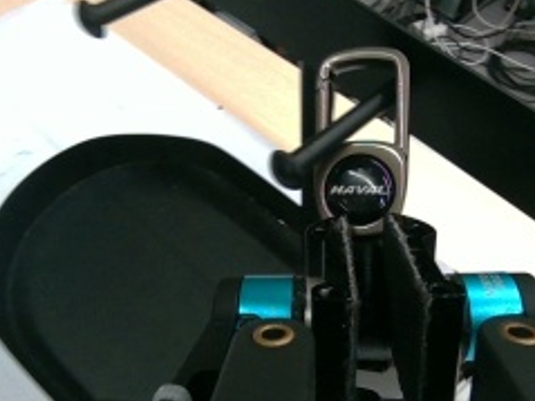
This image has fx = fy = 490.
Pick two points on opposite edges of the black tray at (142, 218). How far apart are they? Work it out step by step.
True span ≈ 15.5 cm
Opposite edges: (14, 355), (236, 159)
Apparent span = √((236 − 14)² + (355 − 159)²) = 296 px
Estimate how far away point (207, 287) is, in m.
0.277
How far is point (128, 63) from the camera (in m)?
0.360
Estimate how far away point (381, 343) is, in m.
0.108
